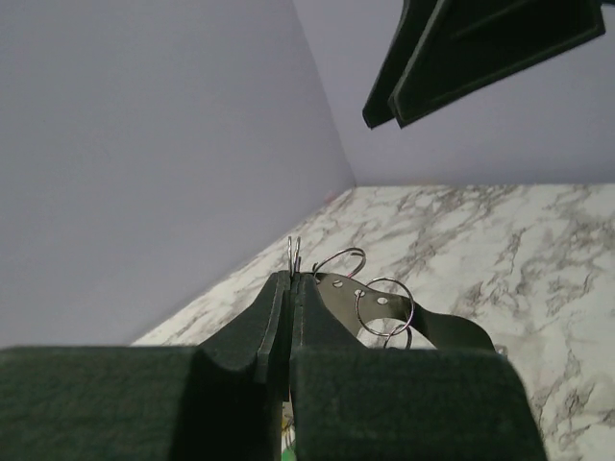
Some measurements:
nearer to lens (pixel (429, 140) / pixel (12, 202)):
pixel (12, 202)
depth of pixel (57, 117) (mm):
607
distance camera to pixel (575, 125) (mm):
621
d_depth(pixel (219, 206), pixel (595, 133)) (mm):
199
measured depth of pixel (72, 25) (mm):
607
